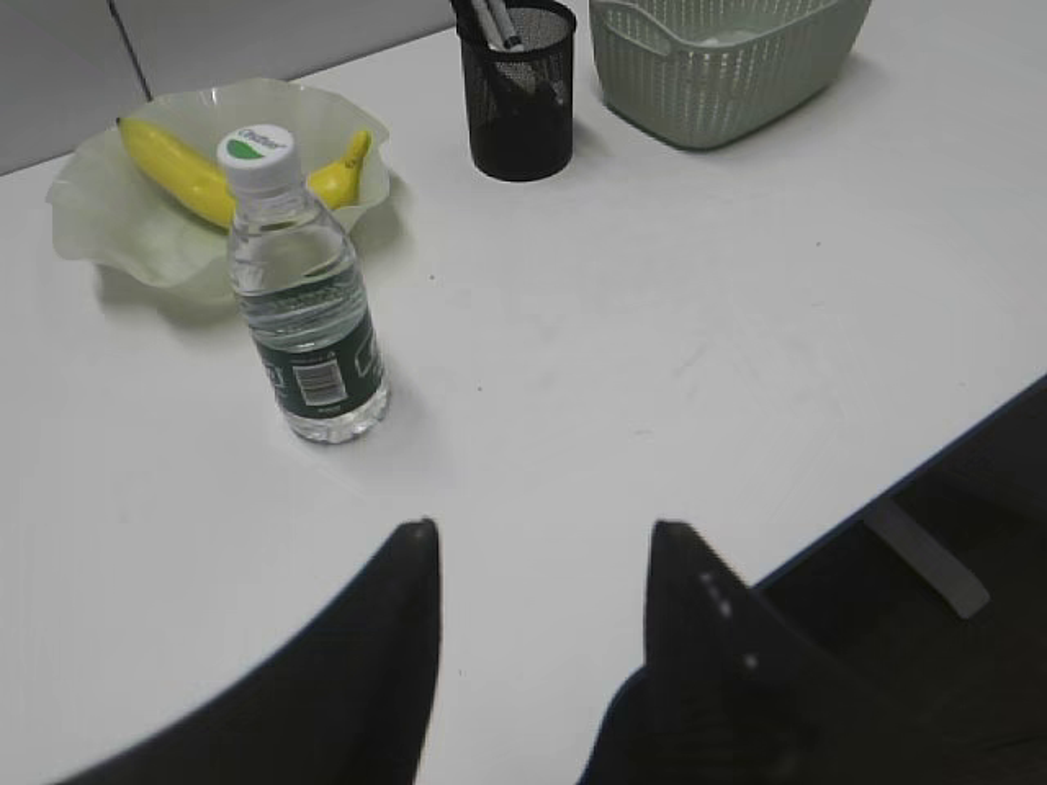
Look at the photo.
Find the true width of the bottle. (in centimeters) 5.5 cm.
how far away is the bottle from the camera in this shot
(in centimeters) 36.4 cm.
